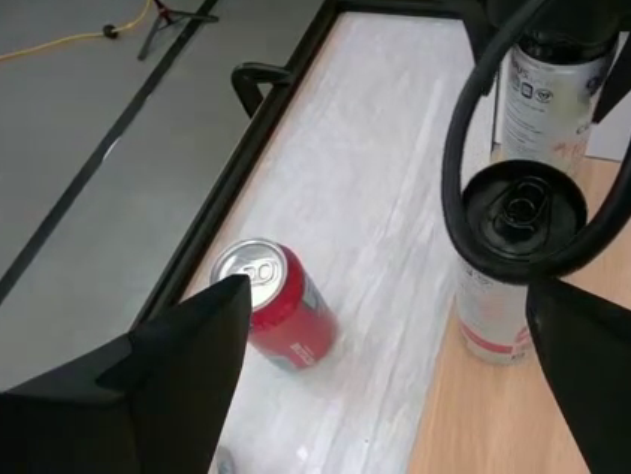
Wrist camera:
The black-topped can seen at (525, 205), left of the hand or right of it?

right

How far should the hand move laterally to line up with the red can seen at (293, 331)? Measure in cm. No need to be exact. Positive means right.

-4

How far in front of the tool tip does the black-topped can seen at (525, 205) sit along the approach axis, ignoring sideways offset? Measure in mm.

106

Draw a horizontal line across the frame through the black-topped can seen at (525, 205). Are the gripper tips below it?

yes

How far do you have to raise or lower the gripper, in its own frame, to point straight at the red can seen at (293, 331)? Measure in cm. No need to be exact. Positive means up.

-14

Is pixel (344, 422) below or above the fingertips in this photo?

below

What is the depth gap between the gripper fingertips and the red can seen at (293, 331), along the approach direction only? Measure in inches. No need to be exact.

7

